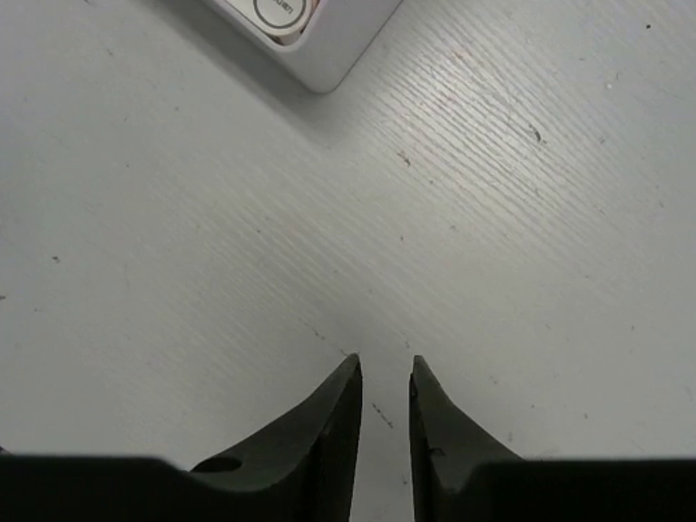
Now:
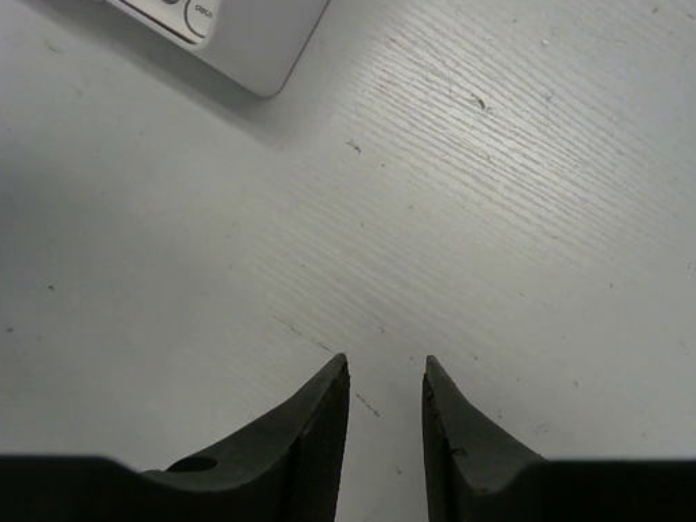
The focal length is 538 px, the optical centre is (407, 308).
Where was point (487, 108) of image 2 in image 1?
[542, 141]
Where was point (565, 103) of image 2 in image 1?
[618, 148]
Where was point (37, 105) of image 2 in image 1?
[61, 60]
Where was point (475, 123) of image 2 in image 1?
[528, 154]
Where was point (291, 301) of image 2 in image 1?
[319, 305]
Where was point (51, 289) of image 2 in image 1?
[55, 259]
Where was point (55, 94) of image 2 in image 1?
[83, 51]
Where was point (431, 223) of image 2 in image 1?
[471, 246]
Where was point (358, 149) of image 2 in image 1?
[408, 162]
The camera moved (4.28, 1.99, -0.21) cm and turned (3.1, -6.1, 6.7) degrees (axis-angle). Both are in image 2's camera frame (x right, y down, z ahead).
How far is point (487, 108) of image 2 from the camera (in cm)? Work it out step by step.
Same point in image 1: (542, 141)
Lens distortion: small
Corrected for the turn = (542, 141) rotated by (-3.1, 6.1, -6.7) degrees = (583, 150)
Shift in x = 583 - 487 = 96 px
Pixels from centre = 583 - 407 = 176 px
Depth = (focal length * move right - pixels from centre * move ahead) / shift = (538 * 4.28 - 176 * (-0.21)) / 96 = (2302.64 - (-36.96)) / 96 = 2339.6 / 96 = 24.4 cm
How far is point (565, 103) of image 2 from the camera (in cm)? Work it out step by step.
Same point in image 1: (618, 148)
Lens distortion: small
Corrected for the turn = (618, 148) rotated by (-3.1, 6.1, -6.7) degrees = (664, 145)
Shift in x = 664 - 565 = 99 px
Pixels from centre = 664 - 407 = 257 px
Depth = (focal length * move right - pixels from centre * move ahead) / shift = (538 * 4.28 - 257 * (-0.21)) / 99 = (2302.64 - (-53.97)) / 99 = 2356.61 / 99 = 23.8 cm
